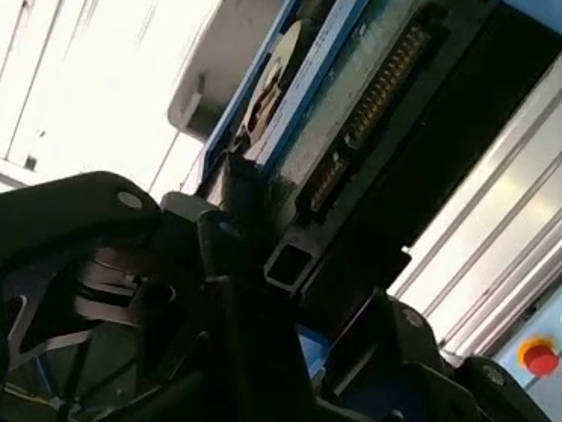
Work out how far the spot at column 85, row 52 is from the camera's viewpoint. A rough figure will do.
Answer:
That's 462 mm.
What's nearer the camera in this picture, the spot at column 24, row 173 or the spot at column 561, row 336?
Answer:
The spot at column 24, row 173 is closer to the camera.
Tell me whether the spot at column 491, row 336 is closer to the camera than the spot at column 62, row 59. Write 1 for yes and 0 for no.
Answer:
0
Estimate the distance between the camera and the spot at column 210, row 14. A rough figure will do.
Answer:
Roughly 456 mm from the viewpoint.
